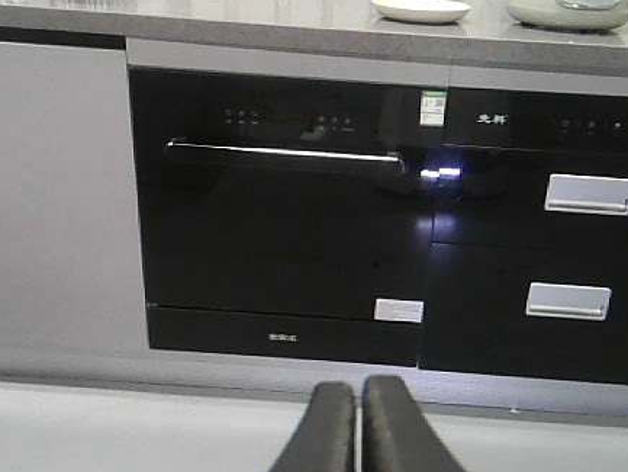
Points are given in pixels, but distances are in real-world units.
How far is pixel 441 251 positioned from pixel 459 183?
147 mm

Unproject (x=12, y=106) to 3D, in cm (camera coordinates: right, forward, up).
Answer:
(-55.4, 137.6, 23.8)

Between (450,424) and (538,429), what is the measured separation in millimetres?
192

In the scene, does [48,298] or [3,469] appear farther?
[48,298]

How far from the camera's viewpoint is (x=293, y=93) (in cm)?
132.0

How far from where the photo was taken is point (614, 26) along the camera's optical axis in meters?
1.33

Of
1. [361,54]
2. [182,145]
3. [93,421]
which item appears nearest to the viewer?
[361,54]

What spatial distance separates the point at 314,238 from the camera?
1.44 m

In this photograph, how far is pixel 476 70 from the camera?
1268mm

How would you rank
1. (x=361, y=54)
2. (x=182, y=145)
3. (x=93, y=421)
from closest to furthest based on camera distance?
(x=361, y=54) < (x=182, y=145) < (x=93, y=421)

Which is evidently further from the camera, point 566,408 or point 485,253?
point 566,408

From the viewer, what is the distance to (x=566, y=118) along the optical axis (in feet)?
4.23

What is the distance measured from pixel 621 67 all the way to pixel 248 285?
0.82m

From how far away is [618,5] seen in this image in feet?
4.26

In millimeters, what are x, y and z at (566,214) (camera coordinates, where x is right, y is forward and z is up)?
(486, 1366, 42)

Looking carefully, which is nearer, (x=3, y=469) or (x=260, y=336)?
(x=3, y=469)

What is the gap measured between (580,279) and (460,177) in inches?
13.02

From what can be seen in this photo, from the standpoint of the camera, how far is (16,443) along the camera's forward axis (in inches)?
57.20

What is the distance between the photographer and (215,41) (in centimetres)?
129.1

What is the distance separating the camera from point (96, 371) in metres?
1.62

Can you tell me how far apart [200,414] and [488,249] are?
0.70 metres

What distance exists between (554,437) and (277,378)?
0.61m

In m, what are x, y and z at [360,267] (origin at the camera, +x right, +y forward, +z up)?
(0.095, 1.454, -0.066)
